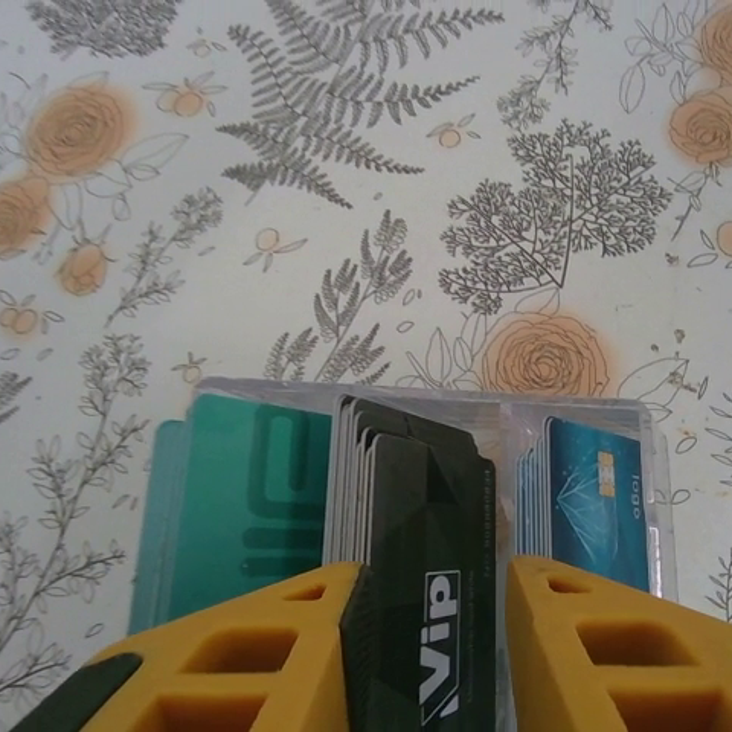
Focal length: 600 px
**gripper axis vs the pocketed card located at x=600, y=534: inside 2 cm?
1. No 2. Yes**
1.

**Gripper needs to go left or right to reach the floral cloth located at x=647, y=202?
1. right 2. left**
1.

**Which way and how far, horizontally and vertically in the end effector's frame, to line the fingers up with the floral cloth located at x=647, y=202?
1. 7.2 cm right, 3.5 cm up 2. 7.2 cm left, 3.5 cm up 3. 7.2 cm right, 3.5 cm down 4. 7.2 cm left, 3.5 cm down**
1.

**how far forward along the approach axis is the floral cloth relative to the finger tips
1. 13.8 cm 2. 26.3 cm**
1.

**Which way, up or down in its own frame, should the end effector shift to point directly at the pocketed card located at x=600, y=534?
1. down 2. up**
1.

